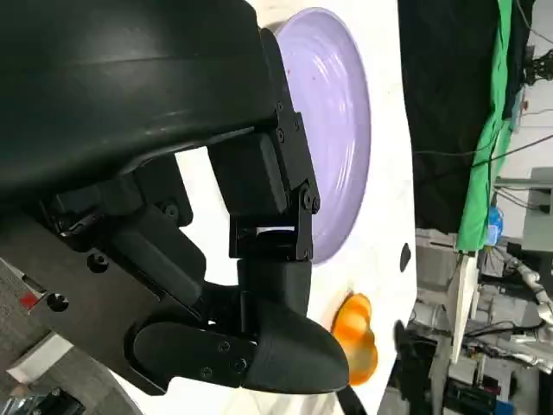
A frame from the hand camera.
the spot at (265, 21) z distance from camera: 0.24 m
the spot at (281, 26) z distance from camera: 0.24 m
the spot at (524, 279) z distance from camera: 1.26 m
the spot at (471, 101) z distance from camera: 0.82 m
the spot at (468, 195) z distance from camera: 0.94 m
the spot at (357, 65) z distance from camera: 0.33 m
